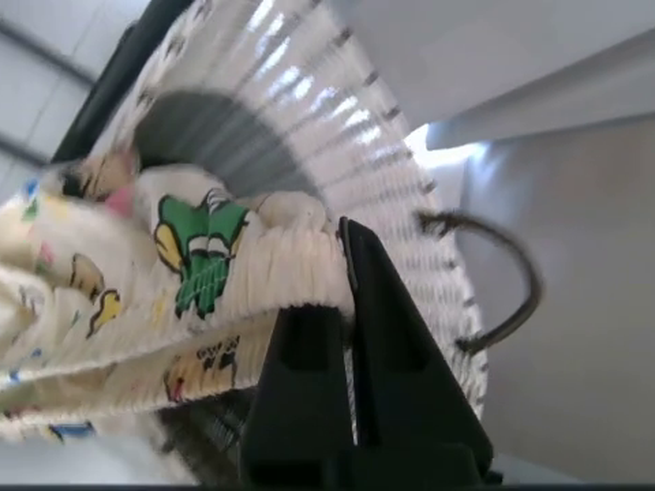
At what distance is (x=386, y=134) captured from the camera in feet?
1.282

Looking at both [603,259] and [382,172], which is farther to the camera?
[603,259]

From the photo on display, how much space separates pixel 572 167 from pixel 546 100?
0.863 ft

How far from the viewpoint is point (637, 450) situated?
809 mm

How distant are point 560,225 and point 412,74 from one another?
1.697 ft

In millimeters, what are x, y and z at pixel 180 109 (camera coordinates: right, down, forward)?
(-147, -135, 430)

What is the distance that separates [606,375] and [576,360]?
58 millimetres

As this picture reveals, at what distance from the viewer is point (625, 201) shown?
3.173ft

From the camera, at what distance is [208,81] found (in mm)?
395

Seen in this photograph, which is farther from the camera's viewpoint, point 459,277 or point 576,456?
point 576,456

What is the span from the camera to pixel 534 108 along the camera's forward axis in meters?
0.914

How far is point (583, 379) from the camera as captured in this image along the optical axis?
902mm

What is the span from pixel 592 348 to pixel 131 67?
0.953m

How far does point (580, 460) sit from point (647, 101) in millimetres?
682

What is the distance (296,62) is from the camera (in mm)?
380

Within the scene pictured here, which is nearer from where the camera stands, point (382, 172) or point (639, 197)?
point (382, 172)

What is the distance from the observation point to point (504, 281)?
108.5 cm

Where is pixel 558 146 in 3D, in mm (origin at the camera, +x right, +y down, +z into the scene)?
(562, -242, 1112)

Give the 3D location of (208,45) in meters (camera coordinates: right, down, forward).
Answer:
(-0.094, -0.156, 0.338)

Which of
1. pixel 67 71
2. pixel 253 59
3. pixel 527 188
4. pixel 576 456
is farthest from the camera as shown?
pixel 527 188

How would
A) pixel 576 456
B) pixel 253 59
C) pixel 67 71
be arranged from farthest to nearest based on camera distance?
pixel 576 456
pixel 67 71
pixel 253 59

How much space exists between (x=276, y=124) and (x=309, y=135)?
3.7 cm

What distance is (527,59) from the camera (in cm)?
72.7
